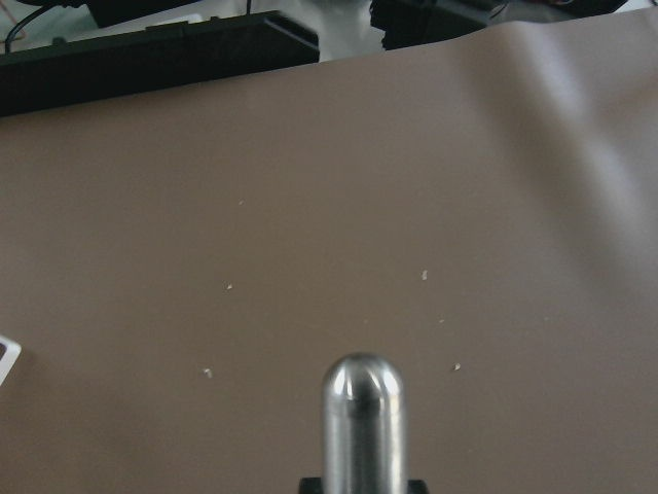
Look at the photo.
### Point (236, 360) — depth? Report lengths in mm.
325 millimeters

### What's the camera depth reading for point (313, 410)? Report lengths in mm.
319 millimeters

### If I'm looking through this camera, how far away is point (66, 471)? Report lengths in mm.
305 millimeters

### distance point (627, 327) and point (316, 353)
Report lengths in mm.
222 millimeters

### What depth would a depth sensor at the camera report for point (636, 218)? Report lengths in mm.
360 millimeters

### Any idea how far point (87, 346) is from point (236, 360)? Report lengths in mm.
102 millimeters

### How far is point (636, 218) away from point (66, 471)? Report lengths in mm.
437 millimeters

